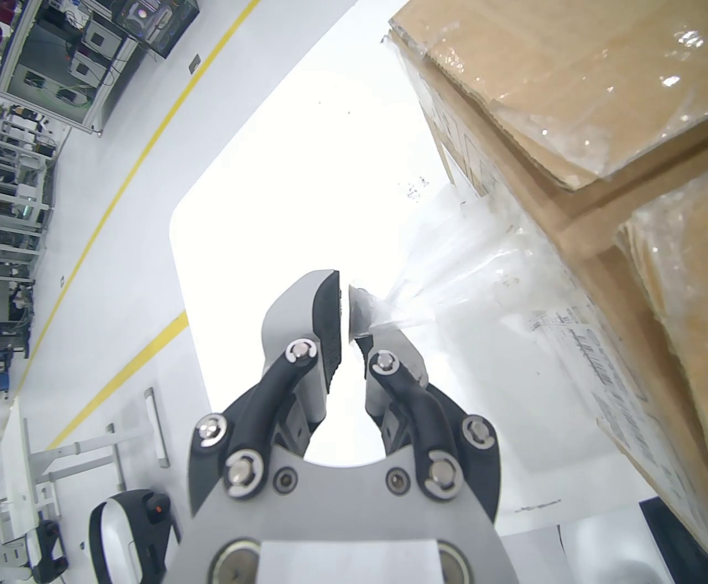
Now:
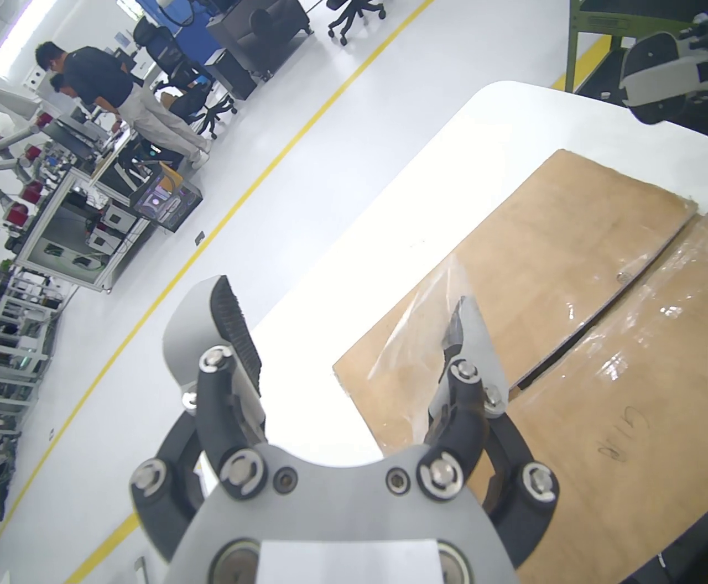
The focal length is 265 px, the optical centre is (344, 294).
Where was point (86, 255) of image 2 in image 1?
[69, 87]
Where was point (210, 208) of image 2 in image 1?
[207, 24]
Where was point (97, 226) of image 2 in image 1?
[78, 49]
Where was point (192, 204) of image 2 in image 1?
[186, 18]
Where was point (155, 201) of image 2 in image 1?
[141, 13]
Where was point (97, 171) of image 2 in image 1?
out of view
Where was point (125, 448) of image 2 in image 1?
[131, 295]
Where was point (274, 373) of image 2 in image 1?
[271, 181]
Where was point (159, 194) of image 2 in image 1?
[145, 3]
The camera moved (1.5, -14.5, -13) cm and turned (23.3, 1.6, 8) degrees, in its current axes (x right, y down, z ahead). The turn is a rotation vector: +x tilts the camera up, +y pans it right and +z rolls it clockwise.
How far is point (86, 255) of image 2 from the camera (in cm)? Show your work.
In image 1: (69, 87)
Lens distortion: too large to triangulate
Depth by eye ~ 268.2 cm
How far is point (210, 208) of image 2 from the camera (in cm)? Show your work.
In image 1: (207, 24)
Lens distortion: too large to triangulate
Depth by eye ~ 238.2 cm
